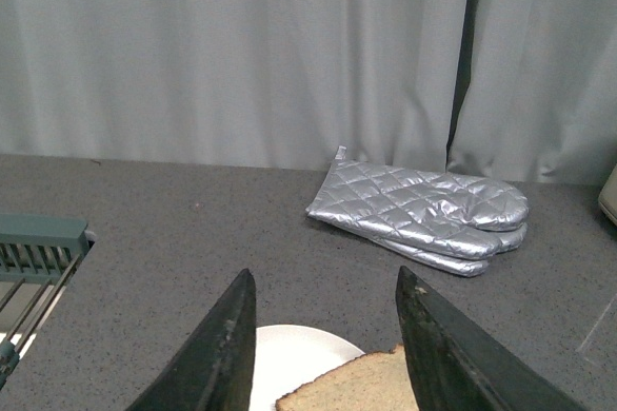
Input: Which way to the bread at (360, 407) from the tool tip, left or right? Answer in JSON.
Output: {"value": "right"}
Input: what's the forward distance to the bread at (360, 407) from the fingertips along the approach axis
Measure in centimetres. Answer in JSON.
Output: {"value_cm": 11.8}
